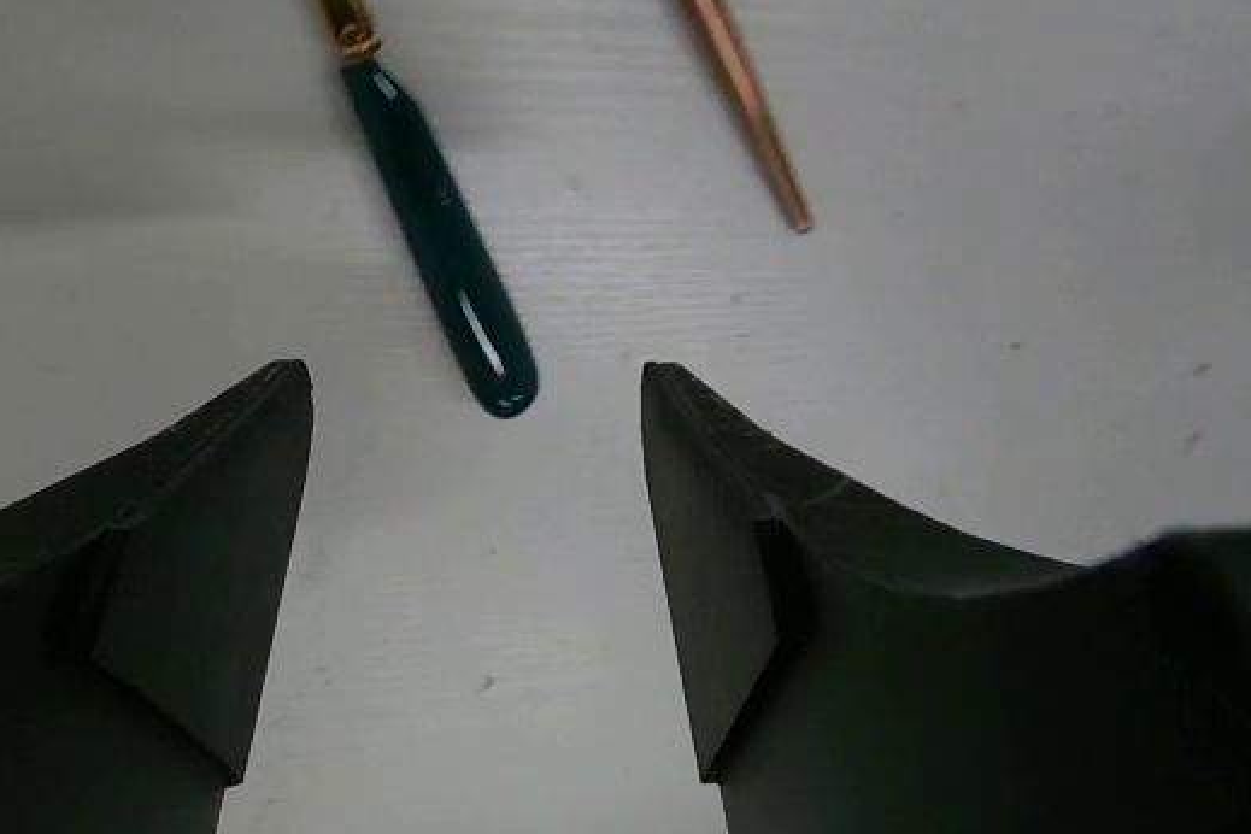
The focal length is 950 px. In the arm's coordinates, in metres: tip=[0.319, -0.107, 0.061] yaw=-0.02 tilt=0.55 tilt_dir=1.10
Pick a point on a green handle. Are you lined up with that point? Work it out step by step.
Green handle: pixel (468, 300)
Going straight down, the gripper lands at: (420, 277)
Offset right in the image: about 0.009 m
Offset up in the image: about -0.006 m
Image right, in the arm's axes = (cos(yaw), sin(yaw)) = (cos(-0.02), sin(-0.02)) = (1.000, -0.020)
Image up, in the arm's axes = (-sin(yaw), cos(yaw)) = (0.020, 1.000)
Move = offset right * image right + offset up * image up = 0.009 * (1.000, -0.020) + (-0.006) * (0.020, 1.000) = (0.009, -0.006) m
Goal = tip + move = (0.319, -0.107) + (0.009, -0.006) = (0.328, -0.113) m
Length of the move = sqrt(0.009^2 + (-0.006)^2) = 0.011 m
Lined up (within 0.02 m)? 0.011 < 0.02, so yes
